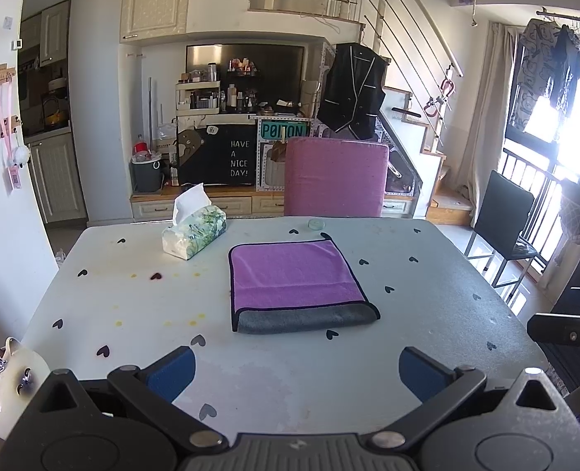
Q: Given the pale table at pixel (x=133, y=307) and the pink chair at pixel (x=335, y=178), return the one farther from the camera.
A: the pink chair
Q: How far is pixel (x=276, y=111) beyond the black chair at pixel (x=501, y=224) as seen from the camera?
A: 70 centimeters
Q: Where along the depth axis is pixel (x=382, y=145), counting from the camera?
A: 213 centimeters
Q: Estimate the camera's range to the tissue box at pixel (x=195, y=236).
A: 73 centimeters
